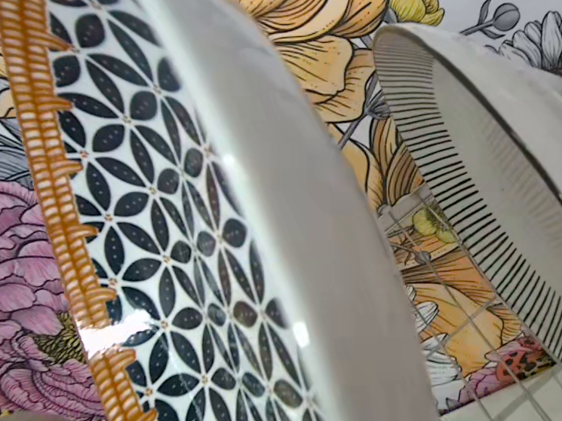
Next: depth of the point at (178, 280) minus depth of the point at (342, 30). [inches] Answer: approx. -7.1 in
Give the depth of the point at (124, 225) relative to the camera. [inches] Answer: approx. 8.3 in
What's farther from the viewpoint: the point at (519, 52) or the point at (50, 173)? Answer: the point at (519, 52)
